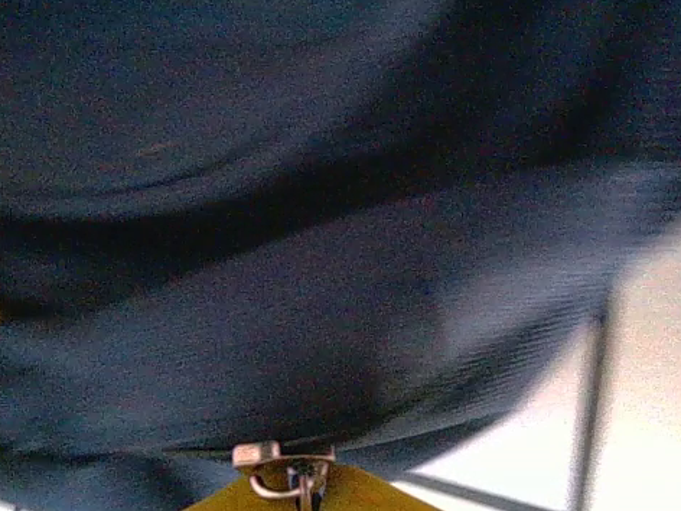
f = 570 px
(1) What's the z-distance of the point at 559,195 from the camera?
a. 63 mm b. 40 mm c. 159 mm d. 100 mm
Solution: d.
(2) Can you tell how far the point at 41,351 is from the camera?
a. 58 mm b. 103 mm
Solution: b.
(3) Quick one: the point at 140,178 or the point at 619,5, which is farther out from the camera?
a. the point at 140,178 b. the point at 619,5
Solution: a.
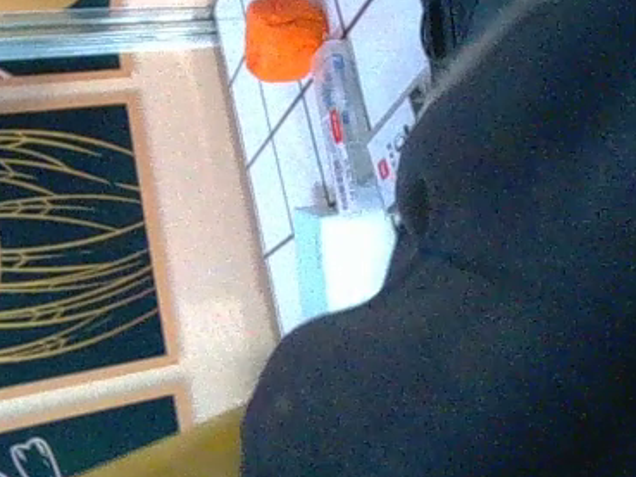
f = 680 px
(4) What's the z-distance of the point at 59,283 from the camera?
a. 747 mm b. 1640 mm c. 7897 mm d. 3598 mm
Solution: a.
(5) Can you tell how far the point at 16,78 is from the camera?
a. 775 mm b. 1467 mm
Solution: a.
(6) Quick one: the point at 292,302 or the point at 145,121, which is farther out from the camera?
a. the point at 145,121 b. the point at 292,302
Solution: a.
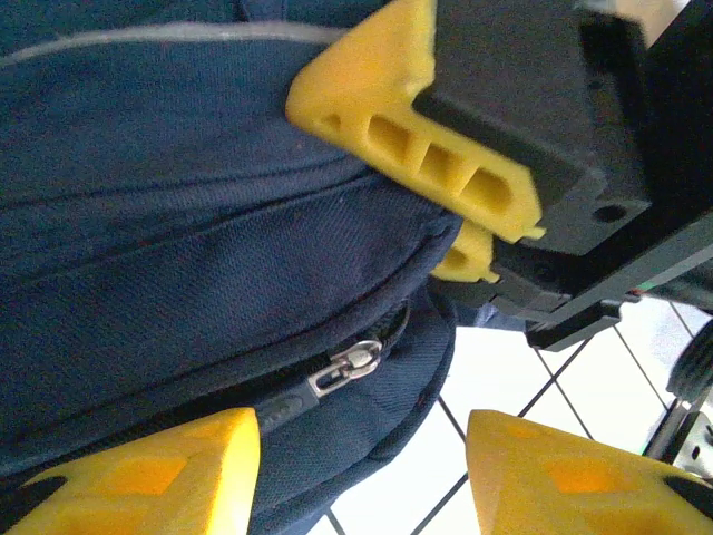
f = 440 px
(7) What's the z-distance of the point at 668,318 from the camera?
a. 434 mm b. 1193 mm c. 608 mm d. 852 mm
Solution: a.
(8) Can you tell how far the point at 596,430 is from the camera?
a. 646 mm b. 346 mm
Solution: b.
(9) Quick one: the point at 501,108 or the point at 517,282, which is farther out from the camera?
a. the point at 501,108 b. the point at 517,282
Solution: b.
